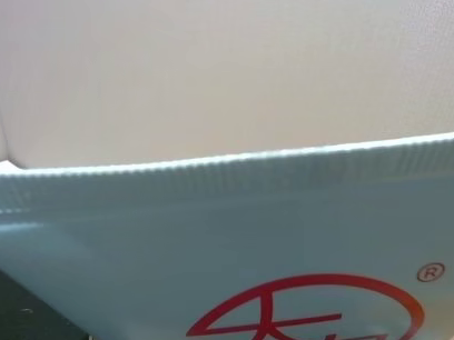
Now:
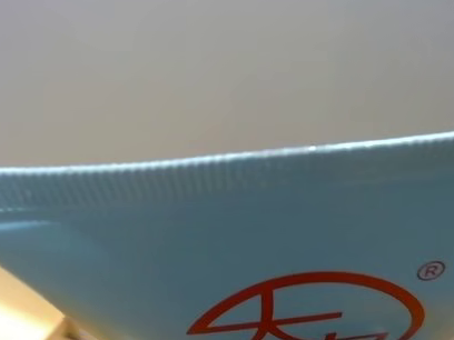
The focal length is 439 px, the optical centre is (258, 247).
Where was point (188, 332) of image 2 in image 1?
on the gripper
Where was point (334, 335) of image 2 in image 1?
on the gripper
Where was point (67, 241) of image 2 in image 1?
on the gripper
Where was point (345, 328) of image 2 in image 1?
on the gripper
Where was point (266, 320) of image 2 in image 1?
on the gripper
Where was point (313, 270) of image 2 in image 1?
on the gripper
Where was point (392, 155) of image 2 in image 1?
on the gripper
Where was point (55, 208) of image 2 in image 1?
on the gripper
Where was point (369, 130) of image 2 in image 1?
out of view
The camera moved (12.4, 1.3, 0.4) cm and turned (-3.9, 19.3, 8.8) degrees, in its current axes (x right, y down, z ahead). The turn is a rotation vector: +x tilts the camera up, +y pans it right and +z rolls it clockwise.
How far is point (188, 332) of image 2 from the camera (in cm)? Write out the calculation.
Match in image 1: it moves with the camera, so can't triangulate
Depth by eye ≈ 7.0 cm
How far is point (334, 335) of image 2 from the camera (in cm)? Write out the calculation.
Match in image 1: it moves with the camera, so can't triangulate
Depth by eye ≈ 7.4 cm
